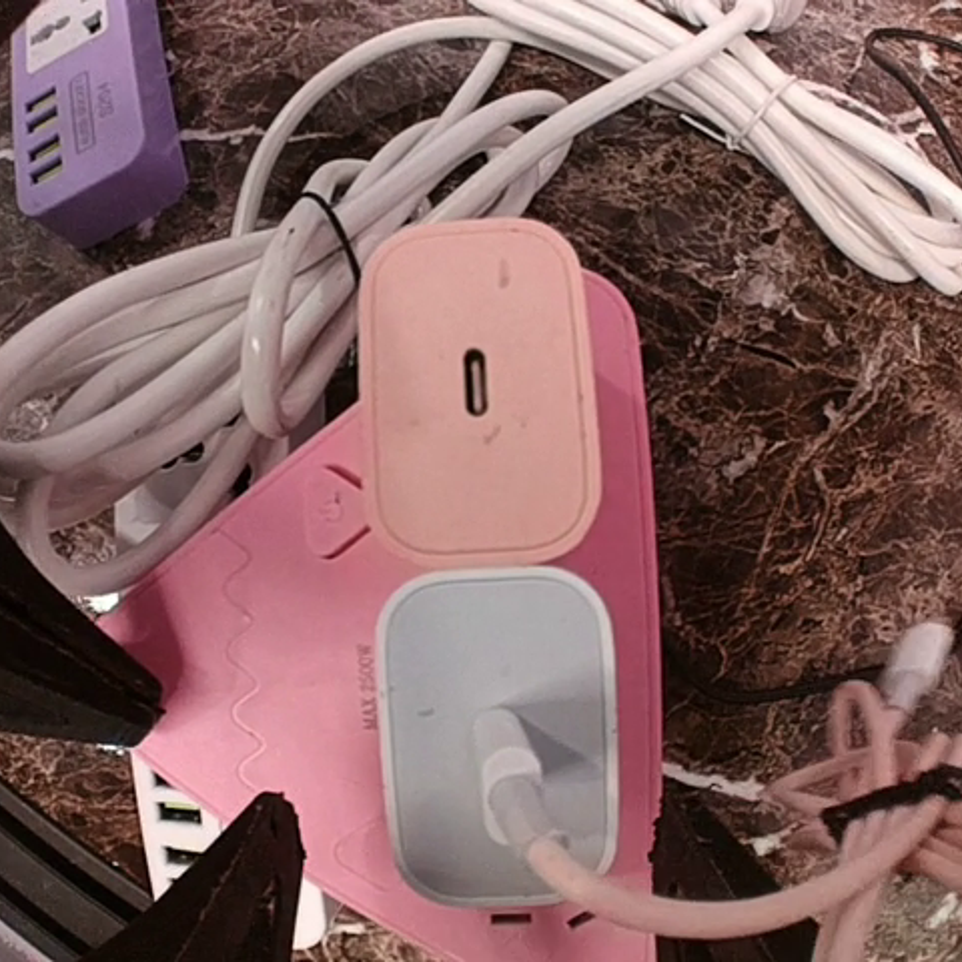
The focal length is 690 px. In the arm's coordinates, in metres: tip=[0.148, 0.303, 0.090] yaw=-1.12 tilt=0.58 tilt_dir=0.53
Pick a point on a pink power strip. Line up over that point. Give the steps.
Pink power strip: pixel (251, 626)
Spot straight below the gripper: (479, 831)
Gap right in the image: about -0.042 m
Gap up in the image: about 0.029 m
Image right, in the arm's axes = (cos(yaw), sin(yaw)) = (cos(-1.12), sin(-1.12)) = (0.436, -0.900)
Image up, in the arm's axes = (-sin(yaw), cos(yaw)) = (0.900, 0.436)
Move = gap right * image right + gap up * image up = -0.042 * (0.436, -0.900) + 0.029 * (0.900, 0.436) = (0.008, 0.050) m
New position = tip + move = (0.148, 0.303) + (0.008, 0.050) = (0.156, 0.353) m
Distance to move = sqrt(0.008^2 + 0.050^2) = 0.051 m
Already lined up (within 0.02 m)? 0.051 >= 0.02, so no
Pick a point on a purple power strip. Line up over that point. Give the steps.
Purple power strip: pixel (101, 169)
Spot straight below the gripper: (479, 831)
Gap right in the image: about -0.114 m
Gap up in the image: about 0.154 m
Image right, in the arm's axes = (cos(yaw), sin(yaw)) = (cos(-1.12), sin(-1.12)) = (0.436, -0.900)
Image up, in the arm's axes = (-sin(yaw), cos(yaw)) = (0.900, 0.436)
Move = gap right * image right + gap up * image up = -0.114 * (0.436, -0.900) + 0.154 * (0.900, 0.436) = (0.089, 0.170) m
New position = tip + move = (0.148, 0.303) + (0.089, 0.170) = (0.237, 0.473) m
Distance to move = sqrt(0.089^2 + 0.170^2) = 0.192 m
Already lined up (within 0.02 m)? 0.192 >= 0.02, so no
